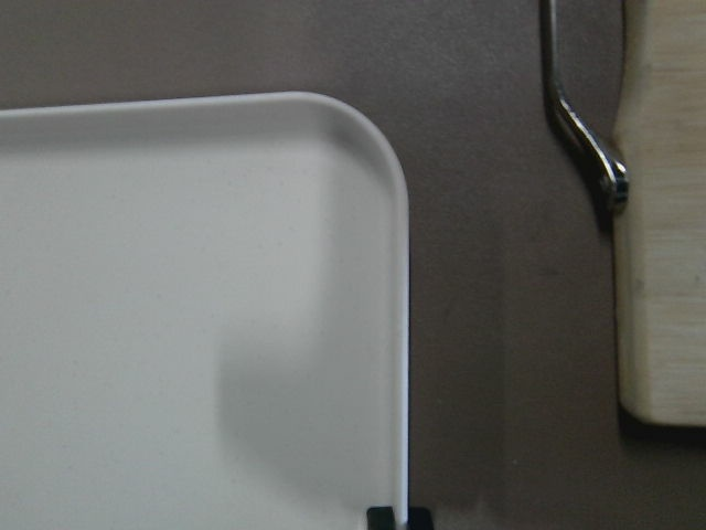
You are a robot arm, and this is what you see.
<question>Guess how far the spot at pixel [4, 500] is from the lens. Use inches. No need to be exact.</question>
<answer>7</answer>
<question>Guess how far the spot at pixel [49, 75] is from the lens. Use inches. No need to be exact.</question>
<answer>7</answer>
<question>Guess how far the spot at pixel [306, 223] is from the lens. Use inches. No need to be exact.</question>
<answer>6</answer>
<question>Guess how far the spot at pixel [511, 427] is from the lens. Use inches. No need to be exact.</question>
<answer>6</answer>
